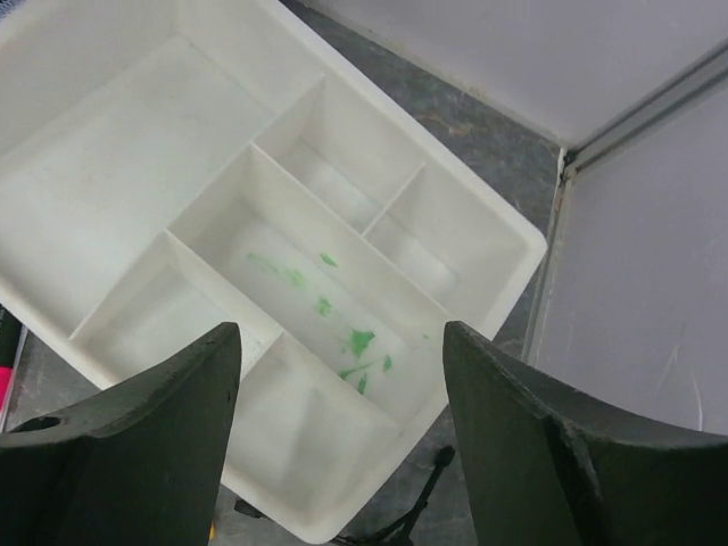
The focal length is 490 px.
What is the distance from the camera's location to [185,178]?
0.25m

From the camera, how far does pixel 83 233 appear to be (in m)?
0.22

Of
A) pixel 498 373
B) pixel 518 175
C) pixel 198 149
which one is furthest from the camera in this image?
pixel 518 175

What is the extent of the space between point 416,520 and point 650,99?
0.51 m

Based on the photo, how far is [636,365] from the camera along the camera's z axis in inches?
17.42

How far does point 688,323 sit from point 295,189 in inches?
14.30

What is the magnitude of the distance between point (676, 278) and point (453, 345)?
40.0 centimetres

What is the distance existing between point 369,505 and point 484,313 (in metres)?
0.28

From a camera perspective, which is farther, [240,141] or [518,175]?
[518,175]

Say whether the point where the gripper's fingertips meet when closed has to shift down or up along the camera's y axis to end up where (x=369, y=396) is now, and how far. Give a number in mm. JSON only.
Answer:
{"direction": "down", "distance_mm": 45}

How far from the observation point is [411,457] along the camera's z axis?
45.4 cm

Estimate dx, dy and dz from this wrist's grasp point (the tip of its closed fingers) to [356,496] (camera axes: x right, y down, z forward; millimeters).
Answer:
(4, 73, 47)

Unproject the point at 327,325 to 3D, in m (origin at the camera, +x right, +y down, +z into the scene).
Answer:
(-0.019, 0.027, 0.251)

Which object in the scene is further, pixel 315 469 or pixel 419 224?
pixel 419 224

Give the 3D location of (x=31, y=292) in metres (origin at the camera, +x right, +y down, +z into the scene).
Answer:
(-0.144, 0.009, 0.205)

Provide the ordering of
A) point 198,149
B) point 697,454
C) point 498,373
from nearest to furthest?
point 697,454 < point 498,373 < point 198,149

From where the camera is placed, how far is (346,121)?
244 mm

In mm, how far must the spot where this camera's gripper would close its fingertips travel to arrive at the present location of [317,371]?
79

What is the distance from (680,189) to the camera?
486mm

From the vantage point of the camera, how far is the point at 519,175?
0.60 metres

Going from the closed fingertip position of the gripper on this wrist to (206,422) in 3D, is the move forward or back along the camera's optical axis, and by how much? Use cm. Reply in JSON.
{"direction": "back", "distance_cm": 3.9}

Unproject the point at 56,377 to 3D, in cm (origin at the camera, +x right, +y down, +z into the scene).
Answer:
(-24.3, 8.2, 37.7)

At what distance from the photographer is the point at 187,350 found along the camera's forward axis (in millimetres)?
115

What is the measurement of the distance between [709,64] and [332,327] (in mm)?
494

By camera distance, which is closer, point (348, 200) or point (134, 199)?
point (134, 199)

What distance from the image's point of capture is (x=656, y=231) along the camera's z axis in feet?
1.62
